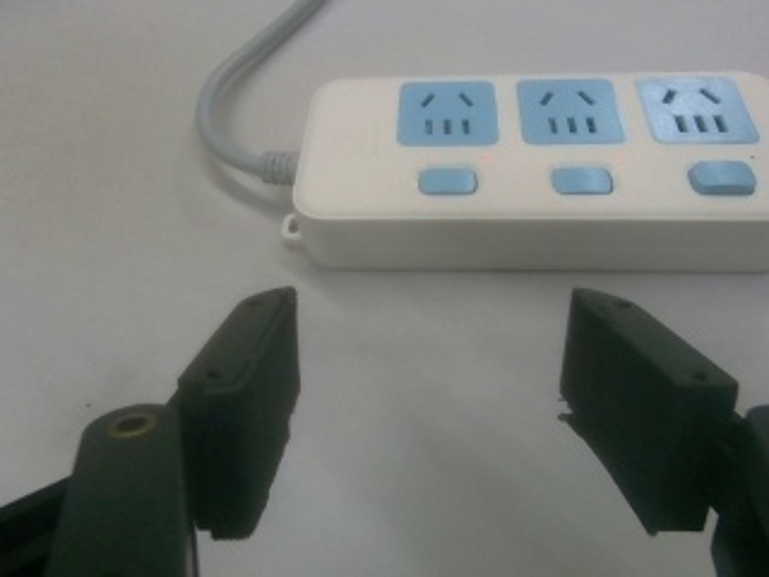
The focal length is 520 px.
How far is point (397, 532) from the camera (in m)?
0.142
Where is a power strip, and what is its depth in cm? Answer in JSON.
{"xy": [618, 171], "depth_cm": 16.4}
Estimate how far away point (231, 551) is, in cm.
14.2
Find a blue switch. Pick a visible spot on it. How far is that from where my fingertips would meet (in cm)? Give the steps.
Where the fingertips would meet: pixel (426, 328), depth ≈ 11.2 cm
Blue switch: pixel (722, 176), depth ≈ 15.7 cm
Ahead = object depth − fingertip depth = 15.7 − 11.2 = 4.5 cm
Right of the fingertips ≈ 9.3 cm
Down from the fingertips ≈ -4.3 cm
Distance = √(ahead² + right² + down²) = √(4.5² + 9.3² + (-4.3)²) = 11.2 cm
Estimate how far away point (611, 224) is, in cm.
15.7
